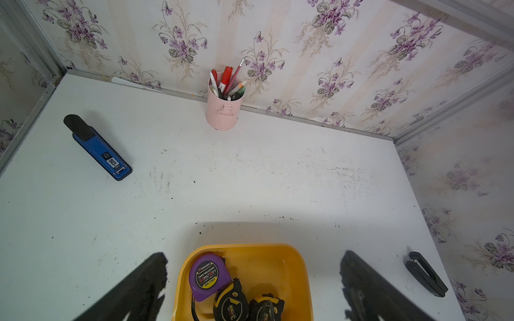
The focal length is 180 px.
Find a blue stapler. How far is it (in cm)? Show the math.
Position in the image: (98, 148)
Opposite edges: (89, 153), (103, 139)
Size in pixels = √((103 - 89)² + (153 - 139)²) = 20 px
Actual size ≈ 3.9 cm
Depth = focal length · actual size / size in pixels = 180 · 3.9 / 20 = 35.1 cm
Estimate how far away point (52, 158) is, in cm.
37.9
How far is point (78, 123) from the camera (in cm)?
36.7
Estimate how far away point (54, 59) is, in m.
0.44
